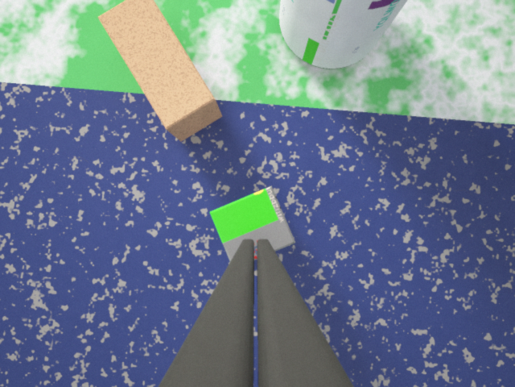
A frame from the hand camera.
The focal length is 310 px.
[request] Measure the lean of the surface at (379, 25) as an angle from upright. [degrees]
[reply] 1 degree
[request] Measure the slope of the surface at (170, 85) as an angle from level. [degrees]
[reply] 0 degrees
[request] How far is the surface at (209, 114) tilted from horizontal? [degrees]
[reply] 90 degrees
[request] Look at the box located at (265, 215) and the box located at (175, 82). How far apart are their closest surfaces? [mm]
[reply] 52 mm
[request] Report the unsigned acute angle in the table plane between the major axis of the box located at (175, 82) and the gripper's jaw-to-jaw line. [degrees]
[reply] 58 degrees
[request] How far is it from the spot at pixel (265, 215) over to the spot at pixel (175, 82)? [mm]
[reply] 90 mm
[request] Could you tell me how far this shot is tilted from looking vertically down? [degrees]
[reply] 3 degrees
